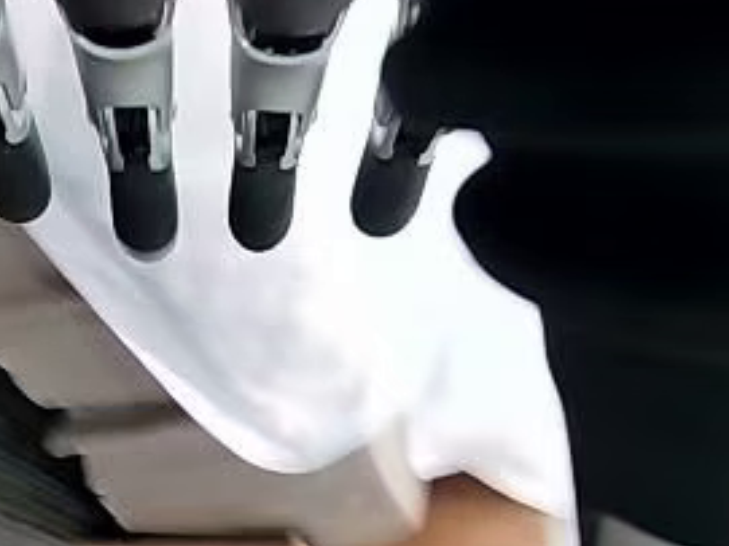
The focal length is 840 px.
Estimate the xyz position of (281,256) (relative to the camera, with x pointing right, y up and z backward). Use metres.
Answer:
(-0.062, 0.011, -0.627)

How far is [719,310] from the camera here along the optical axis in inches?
2.93

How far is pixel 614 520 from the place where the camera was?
9.5 cm

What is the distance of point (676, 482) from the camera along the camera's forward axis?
86 mm

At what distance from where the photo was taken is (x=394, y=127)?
16.0cm

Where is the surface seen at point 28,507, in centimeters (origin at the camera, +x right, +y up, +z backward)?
(-49.8, -34.3, -116.8)

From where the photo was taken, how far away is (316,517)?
1.263 meters

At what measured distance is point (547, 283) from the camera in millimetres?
82

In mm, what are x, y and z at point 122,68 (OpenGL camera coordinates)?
(-41, 34, -146)

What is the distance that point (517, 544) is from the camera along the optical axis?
58.34 inches

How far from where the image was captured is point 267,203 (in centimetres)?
17.9

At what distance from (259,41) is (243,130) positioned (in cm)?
2.4

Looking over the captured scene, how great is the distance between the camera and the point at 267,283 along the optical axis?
0.639m

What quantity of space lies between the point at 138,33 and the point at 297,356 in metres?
0.598

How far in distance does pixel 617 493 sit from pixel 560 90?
45mm
